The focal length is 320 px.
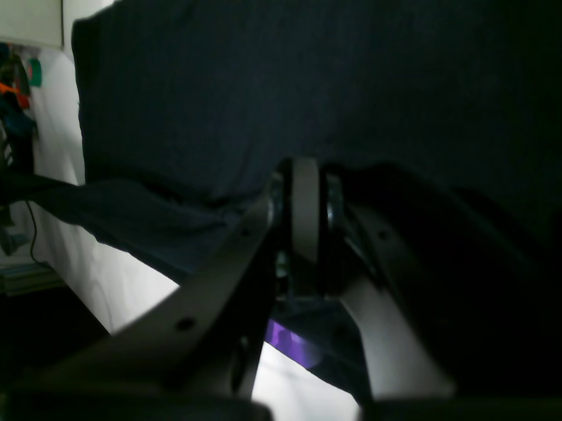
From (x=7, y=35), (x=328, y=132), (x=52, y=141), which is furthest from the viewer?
(x=52, y=141)

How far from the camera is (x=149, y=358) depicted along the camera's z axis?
0.171 feet

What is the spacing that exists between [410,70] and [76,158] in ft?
1.957

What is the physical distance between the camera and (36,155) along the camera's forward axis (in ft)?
2.675

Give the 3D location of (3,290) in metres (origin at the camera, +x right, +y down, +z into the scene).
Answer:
(-0.721, 0.211, 0.909)

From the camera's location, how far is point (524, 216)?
4.62 inches

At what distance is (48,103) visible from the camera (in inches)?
26.58

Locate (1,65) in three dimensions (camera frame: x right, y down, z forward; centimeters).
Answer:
(-61.0, -31.8, 76.2)

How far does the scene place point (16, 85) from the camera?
2.585ft

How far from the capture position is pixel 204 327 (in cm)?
5.8

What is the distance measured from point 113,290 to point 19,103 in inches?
22.98

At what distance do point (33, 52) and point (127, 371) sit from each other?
0.903 m

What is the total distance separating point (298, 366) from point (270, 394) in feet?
0.167

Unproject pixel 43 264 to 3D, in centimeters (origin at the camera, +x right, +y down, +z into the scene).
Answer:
(-62.9, 14.3, 92.1)

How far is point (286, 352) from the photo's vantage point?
0.785 ft

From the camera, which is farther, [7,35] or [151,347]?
[7,35]

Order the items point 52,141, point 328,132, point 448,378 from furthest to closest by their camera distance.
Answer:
point 52,141 → point 328,132 → point 448,378

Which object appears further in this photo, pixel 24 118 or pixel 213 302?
pixel 24 118

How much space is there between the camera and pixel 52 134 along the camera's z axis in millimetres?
679

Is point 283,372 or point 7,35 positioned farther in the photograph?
point 7,35

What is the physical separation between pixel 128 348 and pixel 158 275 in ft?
1.165

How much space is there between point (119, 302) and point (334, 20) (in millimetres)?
492

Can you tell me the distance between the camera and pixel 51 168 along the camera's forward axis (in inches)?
28.22
